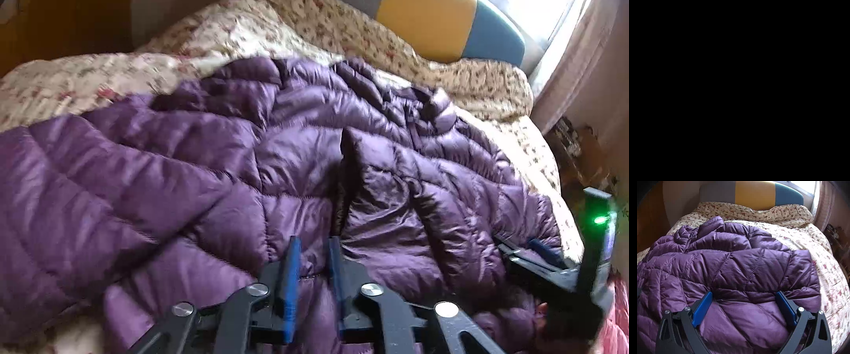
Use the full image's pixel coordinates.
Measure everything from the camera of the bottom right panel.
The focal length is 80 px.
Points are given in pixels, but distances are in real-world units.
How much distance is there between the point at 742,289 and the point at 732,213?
722 millimetres

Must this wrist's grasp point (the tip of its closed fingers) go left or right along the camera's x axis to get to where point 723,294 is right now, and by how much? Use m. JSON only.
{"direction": "left", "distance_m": 0.028}

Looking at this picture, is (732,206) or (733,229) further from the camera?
(732,206)

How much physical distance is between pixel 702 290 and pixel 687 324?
2.67 inches

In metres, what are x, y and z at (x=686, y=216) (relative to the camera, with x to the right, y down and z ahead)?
(-0.469, -0.439, 0.439)

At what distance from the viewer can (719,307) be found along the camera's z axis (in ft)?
0.310

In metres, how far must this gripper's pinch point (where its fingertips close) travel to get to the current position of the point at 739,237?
0.109

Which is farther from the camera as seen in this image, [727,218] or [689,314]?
[727,218]

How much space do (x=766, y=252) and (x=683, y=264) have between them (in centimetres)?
14.5

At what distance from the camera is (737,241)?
0.157 m

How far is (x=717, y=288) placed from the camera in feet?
0.359

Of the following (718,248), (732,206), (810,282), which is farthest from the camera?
(732,206)

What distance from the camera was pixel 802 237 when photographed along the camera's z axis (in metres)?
0.369

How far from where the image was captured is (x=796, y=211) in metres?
0.541

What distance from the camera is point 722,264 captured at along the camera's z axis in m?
0.120

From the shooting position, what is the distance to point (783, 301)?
83 mm

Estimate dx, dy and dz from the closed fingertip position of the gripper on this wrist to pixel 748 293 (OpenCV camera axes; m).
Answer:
(0.006, -0.006, -0.024)

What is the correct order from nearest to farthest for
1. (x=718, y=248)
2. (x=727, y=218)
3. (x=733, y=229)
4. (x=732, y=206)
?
1. (x=718, y=248)
2. (x=733, y=229)
3. (x=732, y=206)
4. (x=727, y=218)

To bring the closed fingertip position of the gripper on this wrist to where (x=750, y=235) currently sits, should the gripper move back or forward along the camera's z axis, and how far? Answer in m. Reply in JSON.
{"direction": "forward", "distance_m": 0.048}

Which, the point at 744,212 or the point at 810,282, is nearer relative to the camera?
the point at 810,282

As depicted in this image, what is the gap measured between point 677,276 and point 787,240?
11.51 inches

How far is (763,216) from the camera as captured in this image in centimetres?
58.0

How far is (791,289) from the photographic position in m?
0.101

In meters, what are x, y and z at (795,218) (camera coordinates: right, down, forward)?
(0.526, -0.526, 0.583)

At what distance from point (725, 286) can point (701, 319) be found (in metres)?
0.056

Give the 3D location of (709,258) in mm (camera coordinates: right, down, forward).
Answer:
(-56, -19, 125)

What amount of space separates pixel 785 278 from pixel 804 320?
0.232 ft
